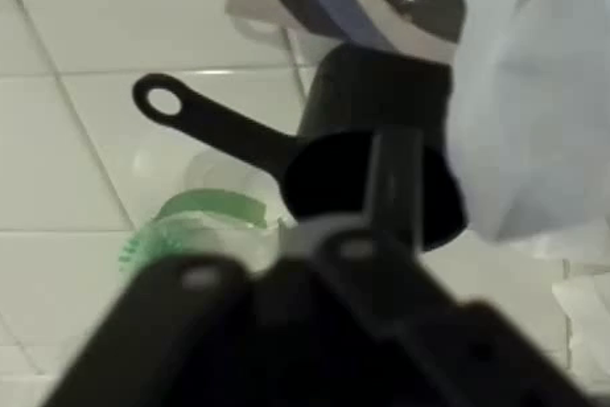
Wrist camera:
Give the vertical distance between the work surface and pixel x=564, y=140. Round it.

20cm.

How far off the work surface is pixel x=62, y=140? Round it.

0cm.

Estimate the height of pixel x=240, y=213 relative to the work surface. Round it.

4cm.

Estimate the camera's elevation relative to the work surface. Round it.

31cm.

